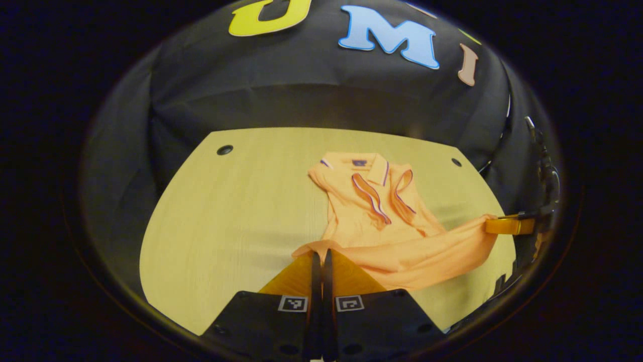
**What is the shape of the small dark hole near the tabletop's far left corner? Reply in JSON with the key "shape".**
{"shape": "round"}

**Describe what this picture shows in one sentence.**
A wide-angle view from a gripper shows an orange collared shirt lying on a light wooden table, with colorful cut-out letters on dark fabric behind it.

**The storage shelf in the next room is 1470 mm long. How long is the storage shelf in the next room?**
The storage shelf is 1470 mm long.

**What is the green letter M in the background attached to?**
The M is blue, on dark fabric.

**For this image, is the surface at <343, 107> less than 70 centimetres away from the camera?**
yes

